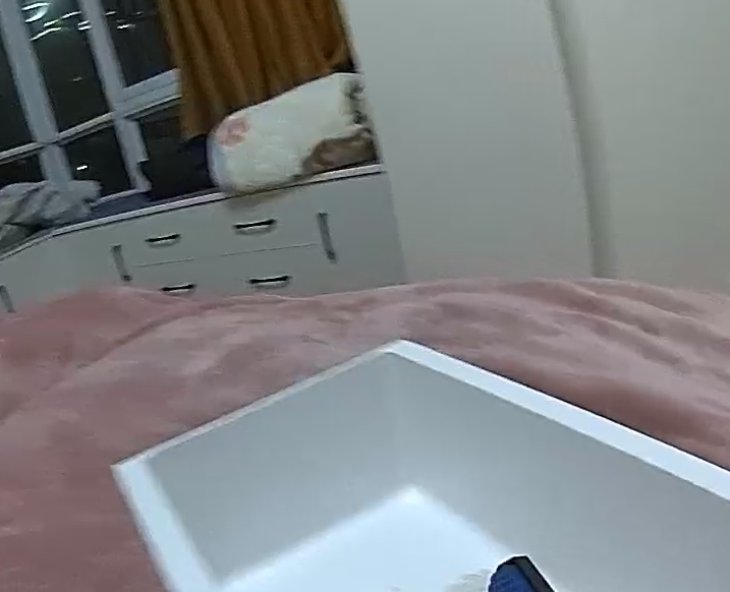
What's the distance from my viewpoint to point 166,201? Its depth is about 188.2 cm.
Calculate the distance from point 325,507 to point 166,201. Somewhere around 168.7 cm.
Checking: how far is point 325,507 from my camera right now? The camera is 36.0 cm from point 325,507.
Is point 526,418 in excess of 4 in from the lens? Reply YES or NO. YES
